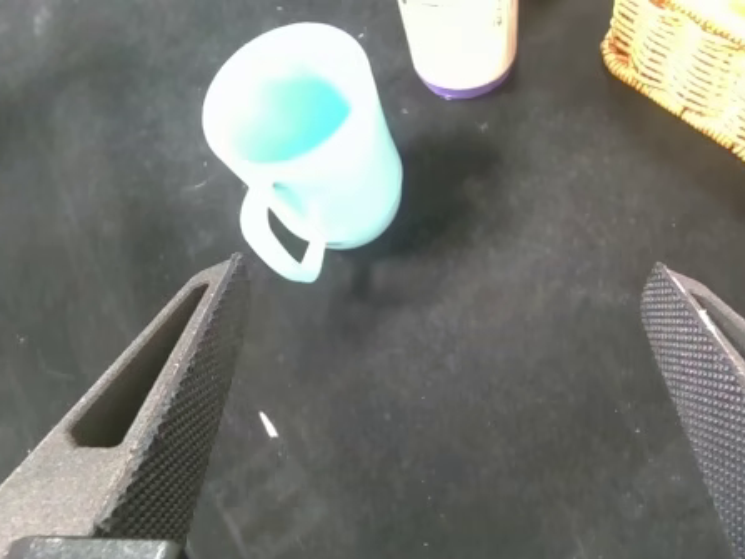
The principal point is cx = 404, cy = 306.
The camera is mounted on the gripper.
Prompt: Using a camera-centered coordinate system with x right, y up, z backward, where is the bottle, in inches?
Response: (1.1, 5.7, -11.1)

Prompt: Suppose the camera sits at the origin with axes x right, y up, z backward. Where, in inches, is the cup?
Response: (-2.1, 3.7, -10.3)

